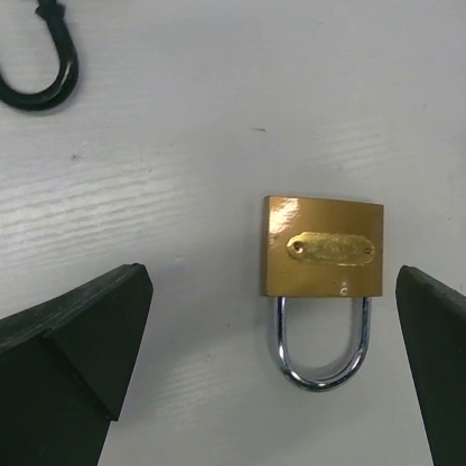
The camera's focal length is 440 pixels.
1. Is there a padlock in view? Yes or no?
Yes
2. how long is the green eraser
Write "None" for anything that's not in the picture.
None
